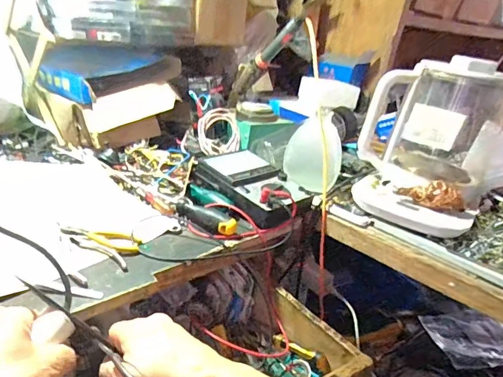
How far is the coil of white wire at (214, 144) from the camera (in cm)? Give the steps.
Edge pixels: (218, 107), (218, 155)
Actual span across the view ≈ 9.0 cm
Span in pixels = 155 - 107 = 48 px
Focal length ≈ 420 px
Depth = focal length * actual span / span in pixels = 420 * 9.0 / 48 = 78.8 cm
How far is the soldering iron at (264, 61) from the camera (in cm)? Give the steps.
Edge pixels: (303, 17), (226, 106)
Actual span across the view ≈ 21.9 cm
Span in pixels = sqrt((303 - 226)^2 + (106 - 17)^2) = 118 px
Depth = focal length * actual span / span in pixels = 420 * 21.9 / 118 = 77.9 cm
